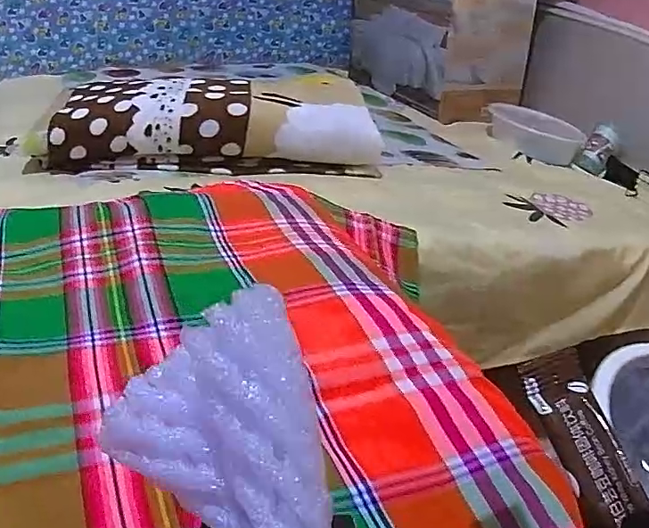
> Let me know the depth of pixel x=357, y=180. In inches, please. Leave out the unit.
30.8
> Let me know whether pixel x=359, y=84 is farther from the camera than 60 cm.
yep
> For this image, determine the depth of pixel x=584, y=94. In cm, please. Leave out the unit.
123.1
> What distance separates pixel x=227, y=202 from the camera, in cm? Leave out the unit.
43.4
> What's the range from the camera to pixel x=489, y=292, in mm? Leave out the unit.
685
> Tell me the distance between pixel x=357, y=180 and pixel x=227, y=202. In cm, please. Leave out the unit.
37.6
